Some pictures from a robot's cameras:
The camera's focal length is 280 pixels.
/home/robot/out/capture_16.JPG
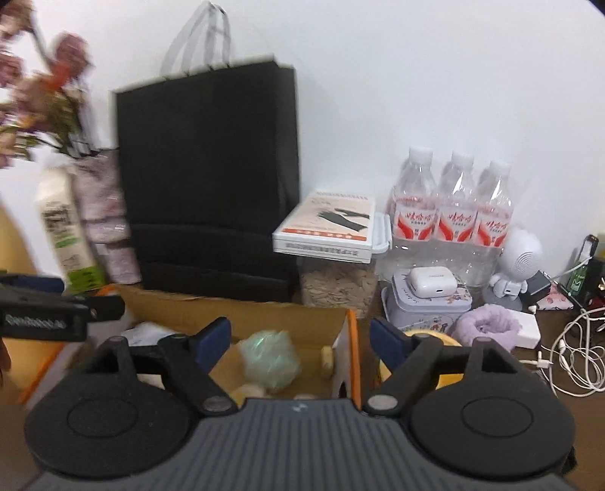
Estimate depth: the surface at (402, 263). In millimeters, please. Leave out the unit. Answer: 376
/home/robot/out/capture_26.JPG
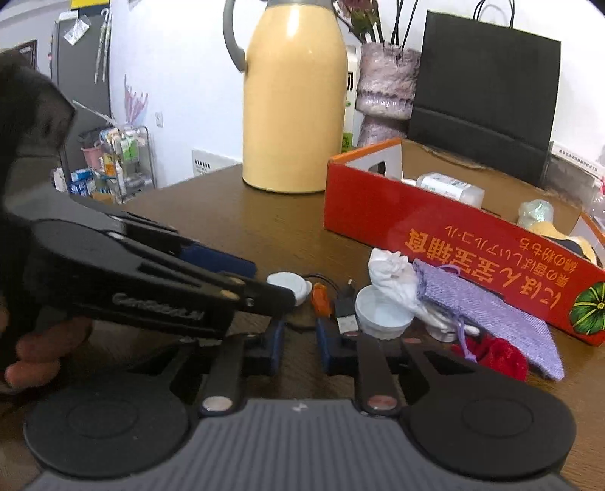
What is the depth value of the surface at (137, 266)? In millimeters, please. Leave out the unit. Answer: 88
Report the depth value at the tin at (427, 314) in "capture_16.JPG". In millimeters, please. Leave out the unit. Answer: 315
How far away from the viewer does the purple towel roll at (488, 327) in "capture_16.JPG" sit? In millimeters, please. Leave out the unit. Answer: 287
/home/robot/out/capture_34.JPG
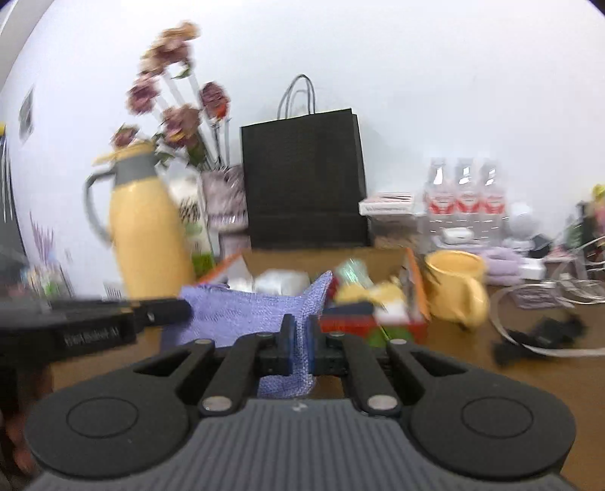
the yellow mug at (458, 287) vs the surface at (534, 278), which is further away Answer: surface at (534, 278)
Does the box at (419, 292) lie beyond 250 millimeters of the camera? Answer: Yes
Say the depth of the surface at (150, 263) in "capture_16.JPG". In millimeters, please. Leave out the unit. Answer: 395
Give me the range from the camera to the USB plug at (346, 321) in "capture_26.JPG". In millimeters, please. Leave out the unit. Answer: 170
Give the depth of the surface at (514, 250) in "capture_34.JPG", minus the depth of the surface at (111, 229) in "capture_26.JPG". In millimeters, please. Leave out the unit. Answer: 369
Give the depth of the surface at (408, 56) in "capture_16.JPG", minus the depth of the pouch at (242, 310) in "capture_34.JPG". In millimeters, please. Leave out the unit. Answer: 109
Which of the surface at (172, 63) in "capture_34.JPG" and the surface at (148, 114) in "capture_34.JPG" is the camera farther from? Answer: surface at (148, 114) in "capture_34.JPG"
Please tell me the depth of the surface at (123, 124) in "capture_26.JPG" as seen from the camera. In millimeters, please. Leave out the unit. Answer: 1666
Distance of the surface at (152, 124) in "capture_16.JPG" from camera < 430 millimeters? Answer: Yes
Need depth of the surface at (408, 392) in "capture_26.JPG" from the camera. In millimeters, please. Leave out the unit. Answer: 74
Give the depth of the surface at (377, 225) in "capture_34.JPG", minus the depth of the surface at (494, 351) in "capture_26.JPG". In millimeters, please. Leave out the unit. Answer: 422
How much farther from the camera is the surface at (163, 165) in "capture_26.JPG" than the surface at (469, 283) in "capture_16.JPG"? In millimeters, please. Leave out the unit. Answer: 1051
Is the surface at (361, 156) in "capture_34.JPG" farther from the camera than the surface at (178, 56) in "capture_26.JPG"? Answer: No
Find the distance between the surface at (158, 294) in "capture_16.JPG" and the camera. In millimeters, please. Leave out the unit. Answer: 327
